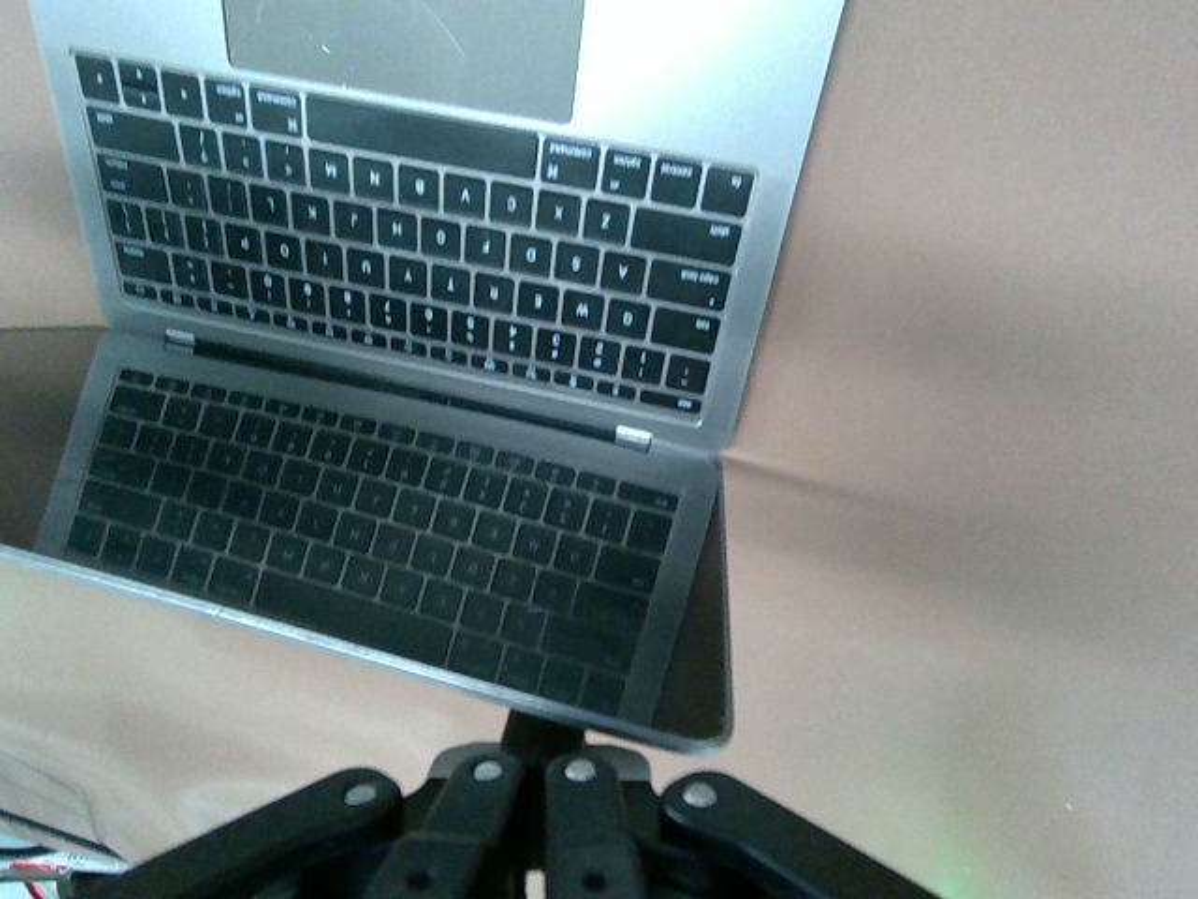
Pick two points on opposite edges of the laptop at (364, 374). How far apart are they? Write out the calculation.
Real span ~ 28.7 cm
Opposite edges: (88, 374), (747, 374)
Apparent span = 747 - 88 = 659 px
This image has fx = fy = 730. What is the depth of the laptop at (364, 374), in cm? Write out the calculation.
Depth = focal length * real span / apparent span = 730 * 28.7 / 659 = 31.8 cm
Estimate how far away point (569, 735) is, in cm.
13.2
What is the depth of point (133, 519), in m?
0.24
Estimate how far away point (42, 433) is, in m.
0.27
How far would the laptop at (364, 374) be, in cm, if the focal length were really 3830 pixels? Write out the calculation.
Depth = focal length * real span / apparent span = 3830 * 28.7 / 659 = 166.8 cm
